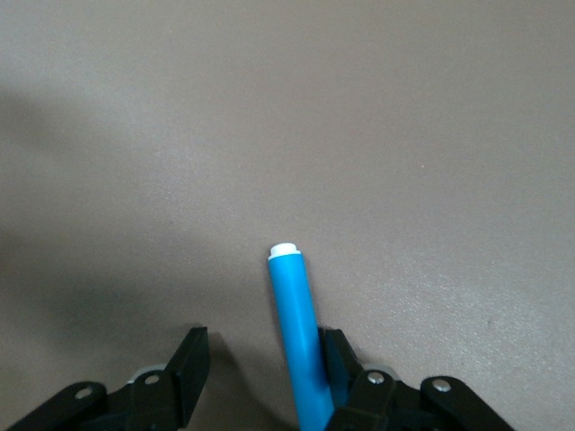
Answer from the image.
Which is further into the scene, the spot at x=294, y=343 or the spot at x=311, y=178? The spot at x=311, y=178
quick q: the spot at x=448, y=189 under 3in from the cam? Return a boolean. False
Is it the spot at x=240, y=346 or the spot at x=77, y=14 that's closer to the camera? The spot at x=240, y=346
